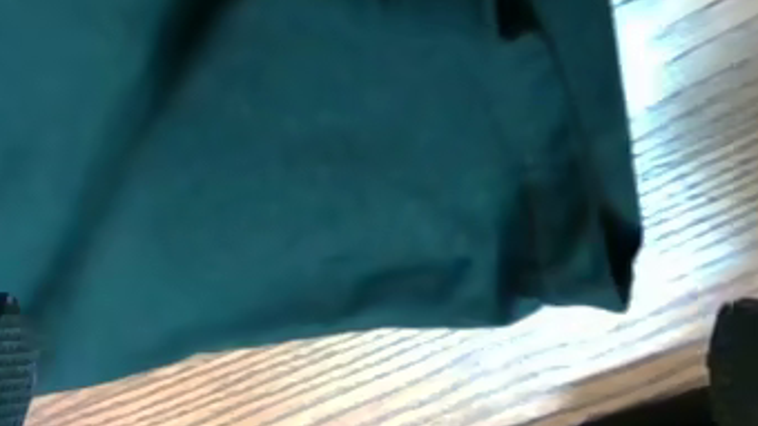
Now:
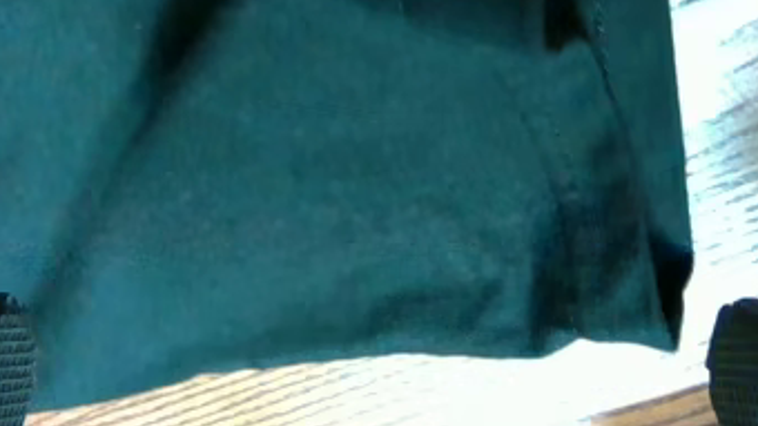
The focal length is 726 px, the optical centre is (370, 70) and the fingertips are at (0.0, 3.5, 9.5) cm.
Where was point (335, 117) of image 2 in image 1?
[322, 107]
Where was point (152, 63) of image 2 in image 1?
[157, 62]
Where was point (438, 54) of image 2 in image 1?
[411, 48]
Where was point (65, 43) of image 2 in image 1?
[75, 45]
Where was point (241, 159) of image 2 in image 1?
[237, 149]
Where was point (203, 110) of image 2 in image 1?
[204, 104]
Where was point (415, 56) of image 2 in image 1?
[392, 50]
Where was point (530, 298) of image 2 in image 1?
[497, 270]
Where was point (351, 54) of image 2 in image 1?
[336, 49]
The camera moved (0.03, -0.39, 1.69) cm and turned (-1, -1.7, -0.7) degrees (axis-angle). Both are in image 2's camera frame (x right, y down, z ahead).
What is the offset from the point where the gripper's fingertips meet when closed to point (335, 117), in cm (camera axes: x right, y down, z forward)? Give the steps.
Match in image 1: (322, 107)
Lens distortion: small
Without the rotation = (322, 107) rotated by (1, 1.7, 0.7) degrees = (343, 94)
Parallax in y = 94 - 117 = -23 px
Pixels from centre = 94 - 70 = 24 px
Depth = (focal length * move down - pixels from centre * move ahead) / parallax = (726 * (-0.39) - 24 * 1.69) / (-23) = (-283.14 - 40.56) / (-23) = -323.7 / (-23) = 14.1 cm
Right of the camera = (x - centre x) * depth / focal length = (335 - 370) * 14.1 / 726 = -0.7 cm
Down from the camera = (y - centre y) * depth / focal length = (117 - 70) * 14.1 / 726 = 0.9 cm
From the fingertips = (right, down, depth) - fingertips = (-0.7, 0.9, 14.1) - (0.0, 3.5, 9.5) = (-0.7, -2.6, 4.6) cm
If I closed now, would that point be between the fingertips? no
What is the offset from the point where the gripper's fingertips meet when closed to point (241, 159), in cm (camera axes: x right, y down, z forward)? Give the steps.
Match in image 1: (237, 149)
Lens distortion: small
Without the rotation = (237, 149) rotated by (1, 1.7, 0.7) degrees = (258, 134)
Parallax in y = 134 - 159 = -25 px
Pixels from centre = 134 - 70 = 64 px
Depth = (focal length * move down - pixels from centre * move ahead) / parallax = (726 * (-0.39) - 64 * 1.69) / (-25) = (-283.14 - 108.16) / (-25) = -391.3 / (-25) = 15.7 cm
Right of the camera = (x - centre x) * depth / focal length = (241 - 370) * 15.7 / 726 = -2.8 cm
Down from the camera = (y - centre y) * depth / focal length = (159 - 70) * 15.7 / 726 = 1.9 cm
From the fingertips = (right, down, depth) - fingertips = (-2.8, 1.9, 15.7) - (0.0, 3.5, 9.5) = (-2.8, -1.6, 6.2) cm
If I closed now, would that point be between the fingertips? no
